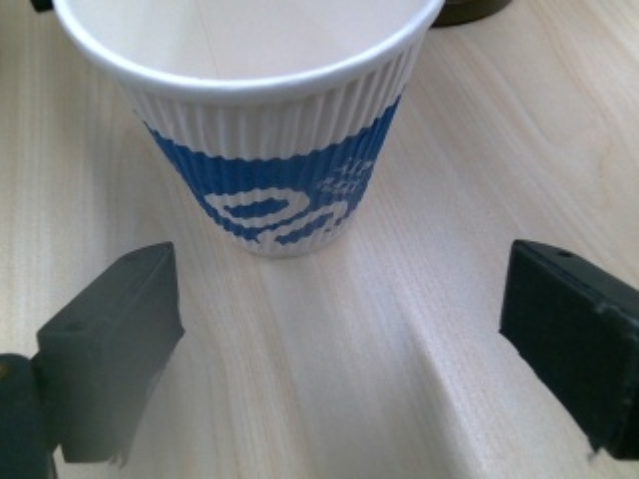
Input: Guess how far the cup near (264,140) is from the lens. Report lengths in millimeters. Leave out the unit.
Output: 80
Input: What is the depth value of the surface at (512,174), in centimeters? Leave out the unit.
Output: 16.9
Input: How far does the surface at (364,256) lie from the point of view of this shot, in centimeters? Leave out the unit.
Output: 15.3
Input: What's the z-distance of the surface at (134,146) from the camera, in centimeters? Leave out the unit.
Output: 17.6
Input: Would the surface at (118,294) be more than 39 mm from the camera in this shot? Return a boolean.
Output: True
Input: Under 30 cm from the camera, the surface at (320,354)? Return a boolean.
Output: True
